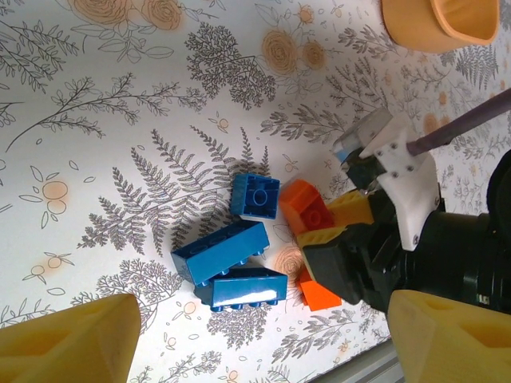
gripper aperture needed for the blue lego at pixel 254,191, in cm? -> I'd say 3.6 centimetres.
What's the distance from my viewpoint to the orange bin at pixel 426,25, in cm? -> It's about 32.8 centimetres away.
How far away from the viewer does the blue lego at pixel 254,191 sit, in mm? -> That's 239 millimetres.
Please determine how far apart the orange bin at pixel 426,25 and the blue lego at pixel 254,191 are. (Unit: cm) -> Roughly 26.9 centimetres.
